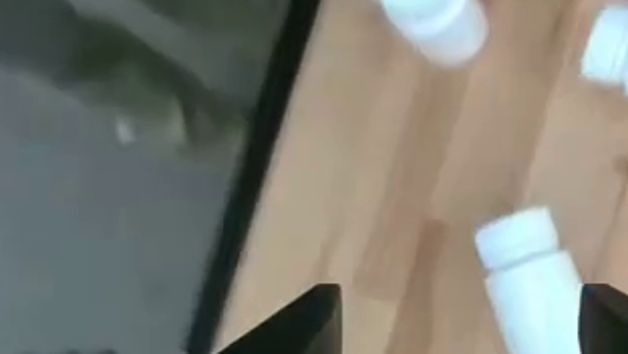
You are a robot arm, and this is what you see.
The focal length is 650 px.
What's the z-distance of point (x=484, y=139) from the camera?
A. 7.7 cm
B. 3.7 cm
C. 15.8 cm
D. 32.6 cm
D
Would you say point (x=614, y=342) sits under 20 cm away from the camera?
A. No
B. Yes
B
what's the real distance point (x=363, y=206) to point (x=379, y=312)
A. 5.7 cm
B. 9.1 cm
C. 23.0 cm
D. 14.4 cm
A
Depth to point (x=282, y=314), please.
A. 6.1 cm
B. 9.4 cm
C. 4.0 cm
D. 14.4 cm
B
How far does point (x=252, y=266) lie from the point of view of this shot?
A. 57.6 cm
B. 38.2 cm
B
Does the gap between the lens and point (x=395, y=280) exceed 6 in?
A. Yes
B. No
A
